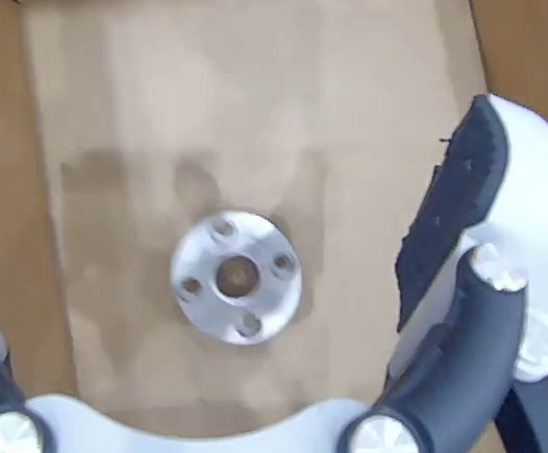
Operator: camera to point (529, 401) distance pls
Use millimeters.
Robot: 85 millimeters
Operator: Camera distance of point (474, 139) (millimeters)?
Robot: 100 millimeters
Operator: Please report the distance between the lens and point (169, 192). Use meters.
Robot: 0.237 meters
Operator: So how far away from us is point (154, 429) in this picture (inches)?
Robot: 10.1 inches
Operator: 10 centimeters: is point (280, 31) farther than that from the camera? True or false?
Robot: true
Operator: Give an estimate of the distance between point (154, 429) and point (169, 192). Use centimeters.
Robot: 11.3 centimeters
